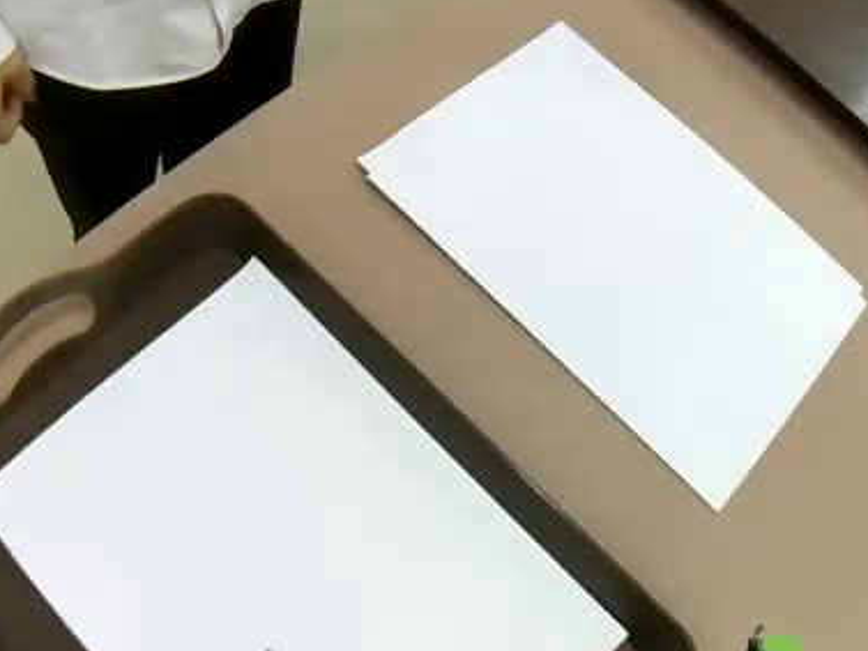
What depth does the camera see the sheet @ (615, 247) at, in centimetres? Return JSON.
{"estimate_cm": 52.8}
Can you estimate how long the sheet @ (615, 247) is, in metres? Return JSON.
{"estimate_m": 0.310}
